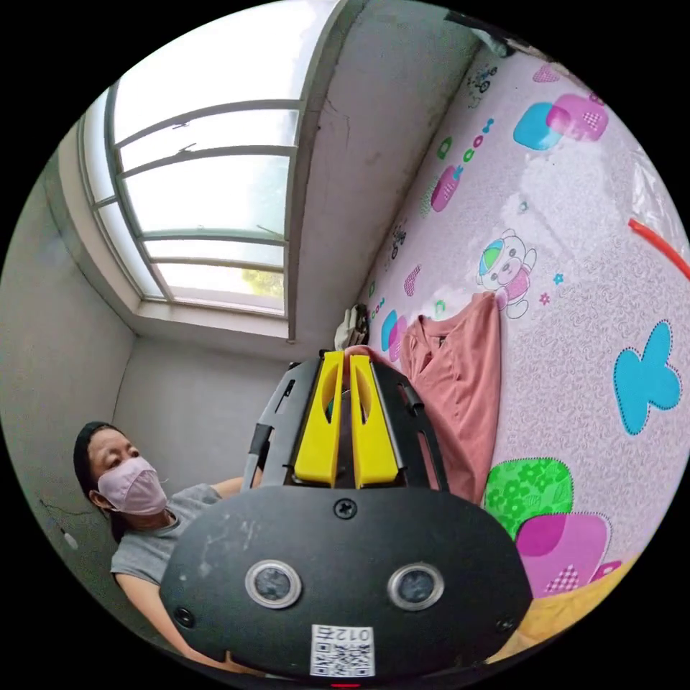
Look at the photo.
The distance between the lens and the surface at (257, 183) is 77.6 cm.
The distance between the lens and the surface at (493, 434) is 25.1 cm.
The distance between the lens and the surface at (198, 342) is 173.9 cm.
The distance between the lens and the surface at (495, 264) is 29.9 cm.
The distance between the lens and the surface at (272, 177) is 75.8 cm.
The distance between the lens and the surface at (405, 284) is 68.0 cm.
